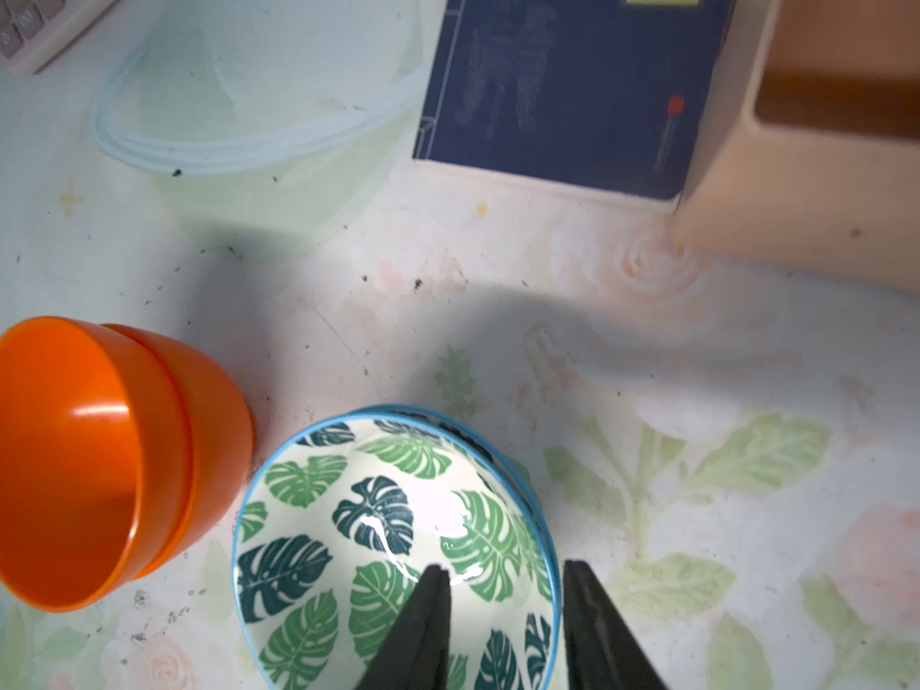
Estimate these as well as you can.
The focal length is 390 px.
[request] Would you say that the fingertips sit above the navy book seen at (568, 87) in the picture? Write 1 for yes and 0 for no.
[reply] 0.
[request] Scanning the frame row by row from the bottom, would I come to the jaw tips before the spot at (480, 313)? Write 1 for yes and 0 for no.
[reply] 1.
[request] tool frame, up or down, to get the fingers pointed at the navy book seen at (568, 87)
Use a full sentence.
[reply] To aim directly at the navy book seen at (568, 87), the end effector must shift, in its own frame, up.
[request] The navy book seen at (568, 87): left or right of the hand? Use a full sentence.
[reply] Compared with the jaws, the navy book seen at (568, 87) is off to the right.
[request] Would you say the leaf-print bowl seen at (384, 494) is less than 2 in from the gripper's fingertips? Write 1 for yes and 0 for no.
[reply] 0
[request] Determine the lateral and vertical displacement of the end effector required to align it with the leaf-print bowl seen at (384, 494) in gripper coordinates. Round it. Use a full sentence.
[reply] In the gripper's own frame, pointing the fingers straight at the leaf-print bowl seen at (384, 494) calls for a shift of 5 cm left and 5 cm down.
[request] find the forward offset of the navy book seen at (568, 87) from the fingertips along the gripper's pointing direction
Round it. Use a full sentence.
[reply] Only counting the approach direction, the navy book seen at (568, 87) is forward of the fingertip plane by 15 cm.
